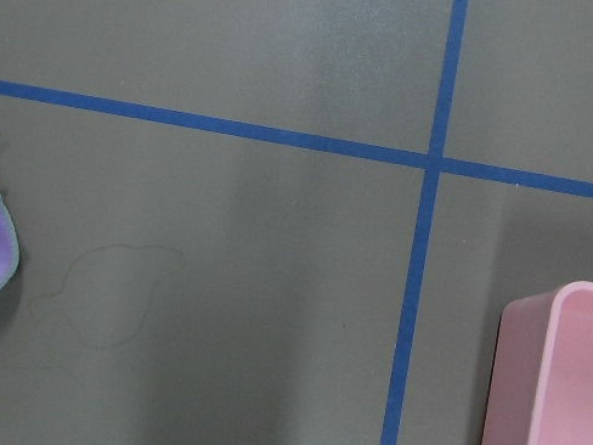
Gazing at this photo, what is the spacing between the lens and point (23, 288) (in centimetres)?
38.0

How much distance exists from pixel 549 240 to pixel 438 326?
0.307 feet

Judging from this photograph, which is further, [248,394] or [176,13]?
[176,13]

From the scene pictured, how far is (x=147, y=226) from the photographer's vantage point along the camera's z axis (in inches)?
15.02

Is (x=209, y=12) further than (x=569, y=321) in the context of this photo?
Yes

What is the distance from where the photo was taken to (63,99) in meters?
0.39

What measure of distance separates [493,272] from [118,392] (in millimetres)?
257

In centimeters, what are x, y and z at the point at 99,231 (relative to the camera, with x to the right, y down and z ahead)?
(-13.4, 0.6, 38.3)

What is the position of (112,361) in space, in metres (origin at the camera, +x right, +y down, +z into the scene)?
(-0.121, 0.091, 0.372)

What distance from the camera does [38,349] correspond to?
1.230ft

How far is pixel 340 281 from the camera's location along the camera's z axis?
371 mm

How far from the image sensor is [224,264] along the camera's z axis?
0.38 m

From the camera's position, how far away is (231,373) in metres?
0.37

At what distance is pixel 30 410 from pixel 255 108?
9.79 inches

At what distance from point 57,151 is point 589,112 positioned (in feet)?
1.20

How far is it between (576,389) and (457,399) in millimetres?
75

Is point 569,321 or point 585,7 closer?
point 569,321

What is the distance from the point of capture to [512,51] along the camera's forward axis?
38.5 cm

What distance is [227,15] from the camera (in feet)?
1.30

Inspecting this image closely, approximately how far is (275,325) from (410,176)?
0.13 meters

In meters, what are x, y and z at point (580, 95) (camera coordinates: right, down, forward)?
(0.194, -0.087, 0.380)
